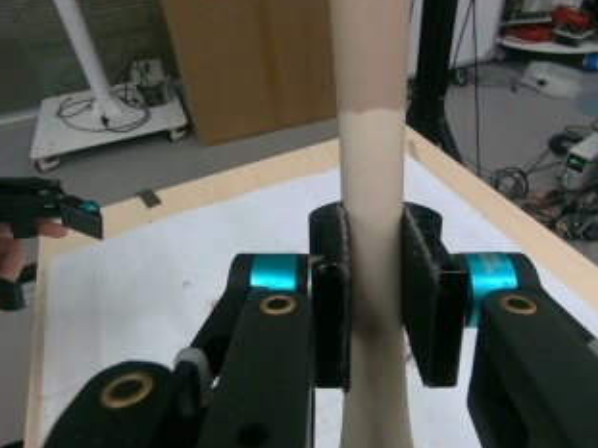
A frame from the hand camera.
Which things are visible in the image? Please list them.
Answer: Gripper, beige object, table, cardboard, cables, wheeled base
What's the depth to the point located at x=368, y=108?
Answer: 0.080m.
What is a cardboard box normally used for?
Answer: It is normally used for storing or transporting items.
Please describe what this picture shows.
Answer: A black robotic gripper with turquoise accents holds a smooth beige object upright above a white-covered table in a cluttered workspace.
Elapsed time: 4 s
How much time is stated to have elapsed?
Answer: 4 seconds
